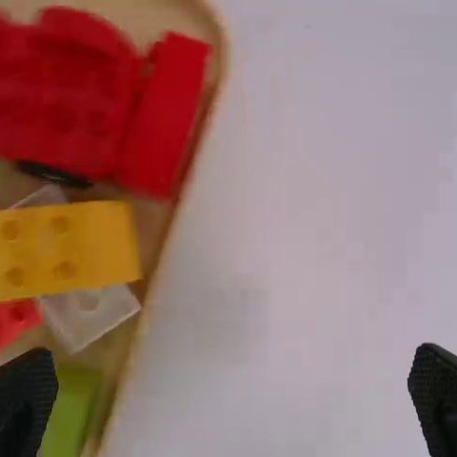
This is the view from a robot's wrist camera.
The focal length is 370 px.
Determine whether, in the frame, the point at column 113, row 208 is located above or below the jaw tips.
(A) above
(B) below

A

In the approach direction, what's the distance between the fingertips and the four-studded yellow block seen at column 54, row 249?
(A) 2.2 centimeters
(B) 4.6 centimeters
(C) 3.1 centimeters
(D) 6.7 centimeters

B

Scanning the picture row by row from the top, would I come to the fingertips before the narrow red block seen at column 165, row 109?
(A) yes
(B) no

B

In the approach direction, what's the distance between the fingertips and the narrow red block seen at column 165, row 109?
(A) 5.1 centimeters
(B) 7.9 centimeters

B

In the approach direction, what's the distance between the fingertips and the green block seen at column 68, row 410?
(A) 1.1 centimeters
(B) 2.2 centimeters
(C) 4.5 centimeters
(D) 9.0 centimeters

B

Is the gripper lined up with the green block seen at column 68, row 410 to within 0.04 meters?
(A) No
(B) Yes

A

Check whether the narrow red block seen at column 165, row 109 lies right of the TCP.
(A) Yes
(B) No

B

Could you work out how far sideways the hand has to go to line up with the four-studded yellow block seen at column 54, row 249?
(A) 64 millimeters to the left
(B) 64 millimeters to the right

A

